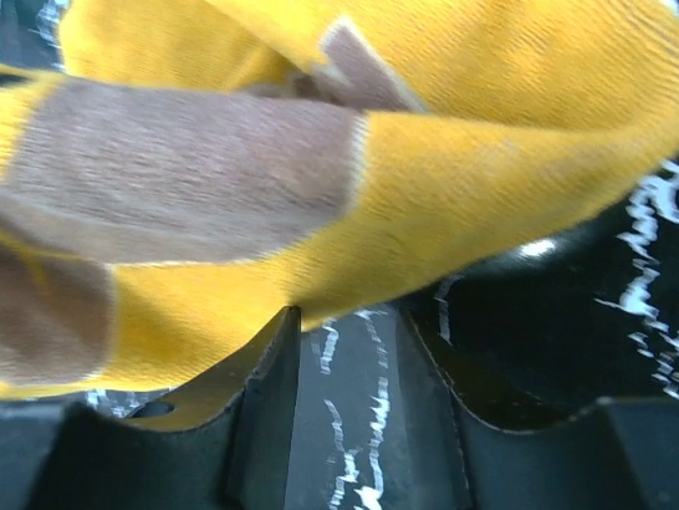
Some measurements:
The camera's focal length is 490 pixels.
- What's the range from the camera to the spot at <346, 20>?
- 13.0 cm
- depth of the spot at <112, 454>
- 4.2 cm
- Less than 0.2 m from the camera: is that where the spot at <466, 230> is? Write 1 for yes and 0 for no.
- 1
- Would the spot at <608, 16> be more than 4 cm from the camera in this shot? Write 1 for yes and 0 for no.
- 1
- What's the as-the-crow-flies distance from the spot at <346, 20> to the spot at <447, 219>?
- 6.2 cm
